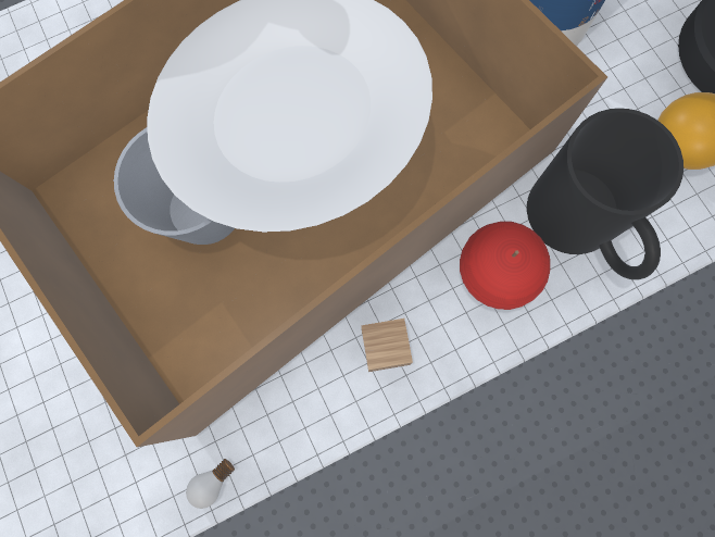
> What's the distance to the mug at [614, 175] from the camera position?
18.9 inches.
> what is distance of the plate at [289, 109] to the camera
16.8 inches.
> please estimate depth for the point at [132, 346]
18.1 inches.
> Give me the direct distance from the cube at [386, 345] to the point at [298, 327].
3.5 inches.
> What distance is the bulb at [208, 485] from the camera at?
17.2 inches.
